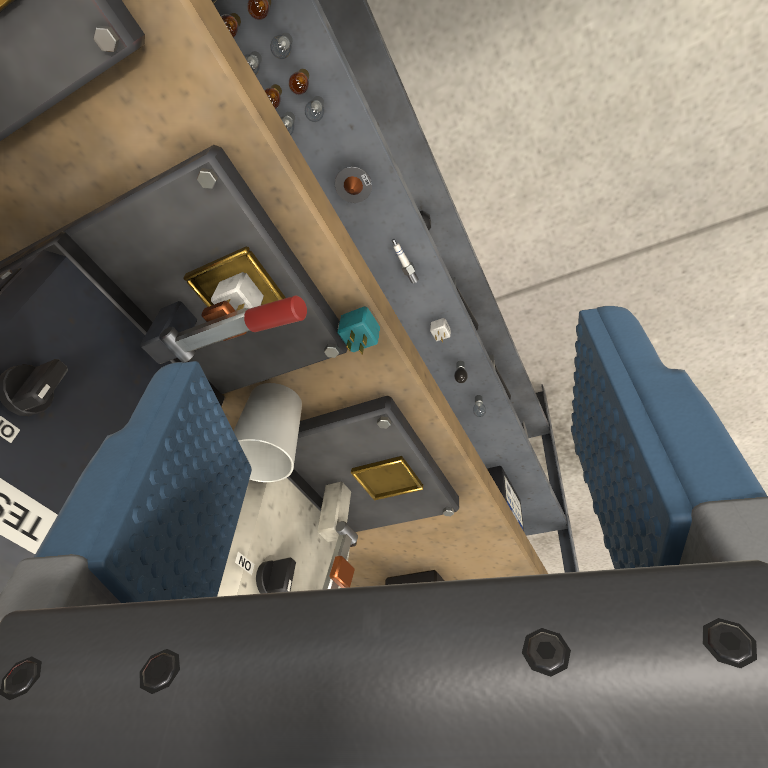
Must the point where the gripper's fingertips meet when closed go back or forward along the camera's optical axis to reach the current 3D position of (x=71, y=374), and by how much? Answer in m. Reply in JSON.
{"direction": "forward", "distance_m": 0.271}

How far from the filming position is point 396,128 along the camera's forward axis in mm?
1061

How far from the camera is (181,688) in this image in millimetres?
61

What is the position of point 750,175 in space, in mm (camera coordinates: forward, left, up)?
(1251, -830, 472)

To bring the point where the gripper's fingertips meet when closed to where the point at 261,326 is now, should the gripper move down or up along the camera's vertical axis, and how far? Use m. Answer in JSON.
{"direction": "up", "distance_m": 0.045}

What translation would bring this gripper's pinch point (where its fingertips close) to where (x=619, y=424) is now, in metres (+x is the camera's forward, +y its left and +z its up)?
(-0.038, -0.037, -0.003)

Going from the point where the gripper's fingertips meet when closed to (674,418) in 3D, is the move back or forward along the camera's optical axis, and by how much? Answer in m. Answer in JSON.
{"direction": "back", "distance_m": 0.046}

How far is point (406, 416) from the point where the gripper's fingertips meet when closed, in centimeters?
46.4

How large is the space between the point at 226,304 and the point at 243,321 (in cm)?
2.1

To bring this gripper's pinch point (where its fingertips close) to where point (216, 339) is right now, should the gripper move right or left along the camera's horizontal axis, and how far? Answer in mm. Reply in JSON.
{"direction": "left", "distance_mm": 131}

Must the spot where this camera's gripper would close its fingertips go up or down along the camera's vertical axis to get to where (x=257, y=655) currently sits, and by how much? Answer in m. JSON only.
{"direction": "down", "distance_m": 0.027}

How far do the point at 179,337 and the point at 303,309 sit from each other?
11.1 cm

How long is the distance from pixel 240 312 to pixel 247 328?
1.3 cm

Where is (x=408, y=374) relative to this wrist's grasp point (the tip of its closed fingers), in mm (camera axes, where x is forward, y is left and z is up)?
(418, -22, 13)

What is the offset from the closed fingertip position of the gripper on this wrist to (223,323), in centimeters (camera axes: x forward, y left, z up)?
(28.1, 12.2, 4.9)

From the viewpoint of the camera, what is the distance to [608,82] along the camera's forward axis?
114.0cm

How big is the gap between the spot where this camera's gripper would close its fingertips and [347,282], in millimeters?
359

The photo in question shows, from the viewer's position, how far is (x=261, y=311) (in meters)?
0.392

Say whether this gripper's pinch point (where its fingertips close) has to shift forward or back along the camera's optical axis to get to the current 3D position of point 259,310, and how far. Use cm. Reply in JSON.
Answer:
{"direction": "forward", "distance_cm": 26.2}

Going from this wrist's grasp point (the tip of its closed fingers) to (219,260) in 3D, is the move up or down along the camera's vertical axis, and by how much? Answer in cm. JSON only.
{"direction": "up", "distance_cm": 10.1}
